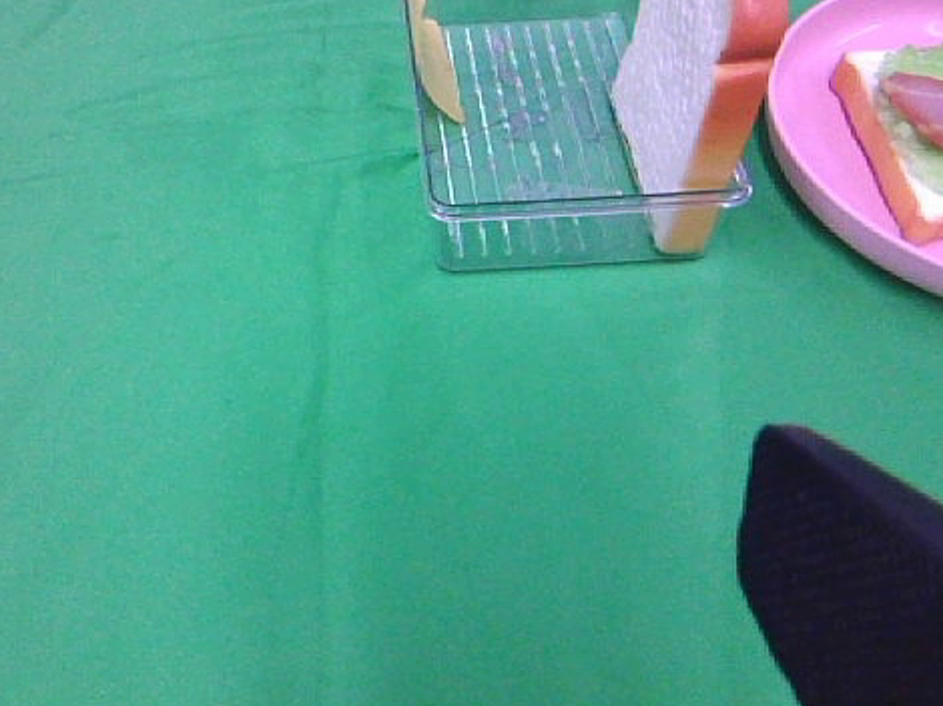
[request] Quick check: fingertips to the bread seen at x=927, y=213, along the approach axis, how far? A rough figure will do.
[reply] About 12 in.
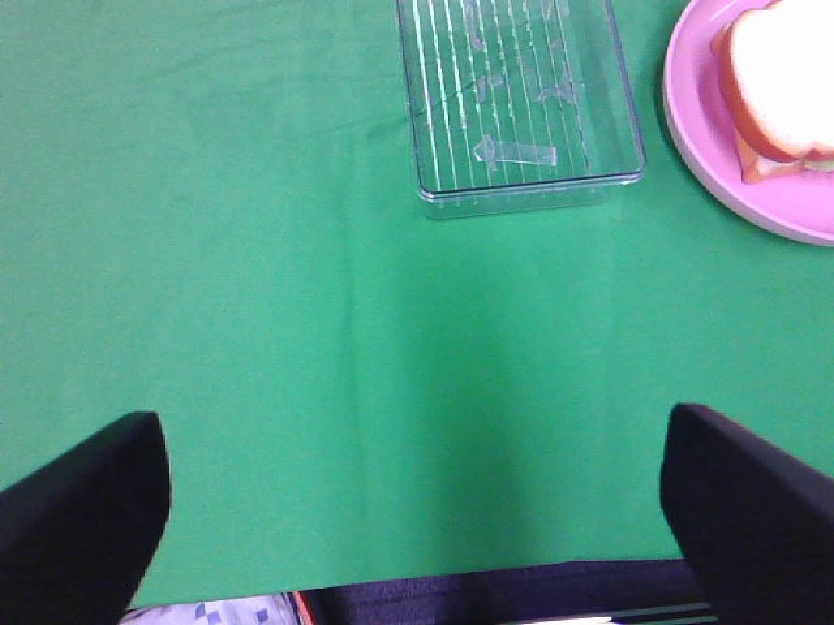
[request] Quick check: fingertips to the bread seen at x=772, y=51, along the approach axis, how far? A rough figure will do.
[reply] About 12 in.
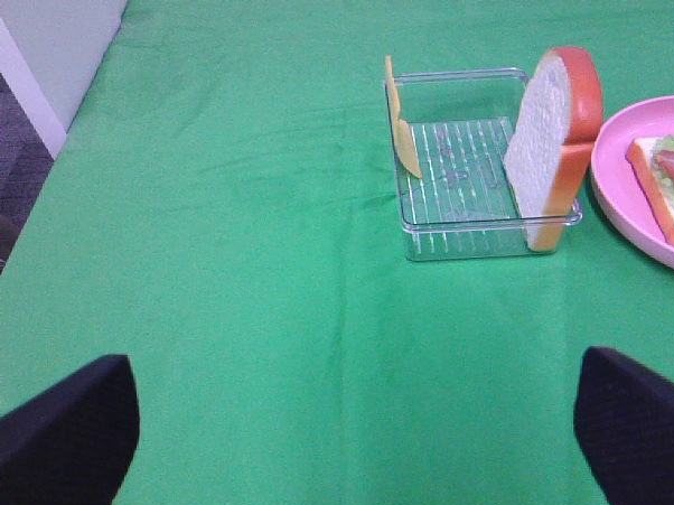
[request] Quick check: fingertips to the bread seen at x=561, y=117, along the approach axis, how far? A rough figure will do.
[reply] About 11 in.
